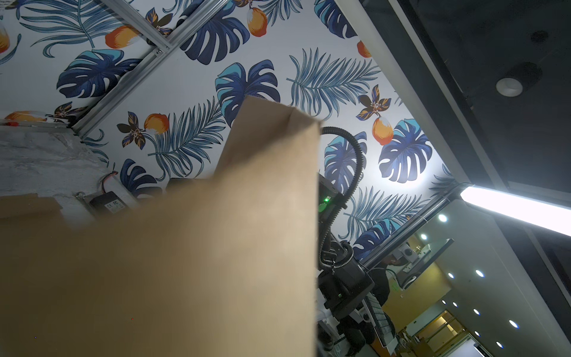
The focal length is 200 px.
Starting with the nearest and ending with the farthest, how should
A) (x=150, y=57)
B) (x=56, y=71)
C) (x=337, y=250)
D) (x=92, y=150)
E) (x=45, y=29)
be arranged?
1. (x=337, y=250)
2. (x=45, y=29)
3. (x=56, y=71)
4. (x=150, y=57)
5. (x=92, y=150)

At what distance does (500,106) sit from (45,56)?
275.5cm

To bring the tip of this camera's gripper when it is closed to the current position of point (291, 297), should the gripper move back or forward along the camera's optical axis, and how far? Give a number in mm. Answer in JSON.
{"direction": "back", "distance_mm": 21}

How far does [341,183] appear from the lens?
0.76 metres

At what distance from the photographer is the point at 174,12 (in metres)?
0.61

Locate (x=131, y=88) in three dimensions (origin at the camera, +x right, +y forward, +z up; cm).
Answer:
(-51.2, 68.1, 25.7)

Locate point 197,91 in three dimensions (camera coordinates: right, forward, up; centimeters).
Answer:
(-29.6, 71.0, 25.8)

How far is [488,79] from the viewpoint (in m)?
1.80

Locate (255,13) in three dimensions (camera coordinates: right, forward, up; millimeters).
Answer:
(-90, 688, 501)

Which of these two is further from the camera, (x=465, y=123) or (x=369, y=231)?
(x=465, y=123)

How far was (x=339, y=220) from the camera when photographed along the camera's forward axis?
77.5 centimetres

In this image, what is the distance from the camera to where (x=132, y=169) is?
0.73m

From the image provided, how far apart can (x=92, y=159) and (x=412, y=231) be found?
1123mm

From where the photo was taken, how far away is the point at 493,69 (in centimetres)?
184.6

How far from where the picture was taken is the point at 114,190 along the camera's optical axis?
614 millimetres

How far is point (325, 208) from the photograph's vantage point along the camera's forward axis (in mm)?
310

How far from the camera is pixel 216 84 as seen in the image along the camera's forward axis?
2.328ft

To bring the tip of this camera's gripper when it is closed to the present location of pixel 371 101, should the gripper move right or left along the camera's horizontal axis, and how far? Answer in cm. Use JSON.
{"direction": "right", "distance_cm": 32.9}

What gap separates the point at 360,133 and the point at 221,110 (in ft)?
1.68

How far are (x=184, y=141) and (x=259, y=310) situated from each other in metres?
0.72

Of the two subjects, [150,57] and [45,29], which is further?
[150,57]

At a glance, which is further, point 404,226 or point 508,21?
point 508,21

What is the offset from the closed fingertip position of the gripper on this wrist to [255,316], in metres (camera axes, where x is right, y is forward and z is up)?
(-0.015, 0.020, -0.029)

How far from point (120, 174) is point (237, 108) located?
0.49 meters

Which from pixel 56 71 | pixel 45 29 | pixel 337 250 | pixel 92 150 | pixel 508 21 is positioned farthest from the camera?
pixel 508 21

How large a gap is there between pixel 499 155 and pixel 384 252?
211.0 centimetres

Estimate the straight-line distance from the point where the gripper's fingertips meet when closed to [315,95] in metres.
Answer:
0.70
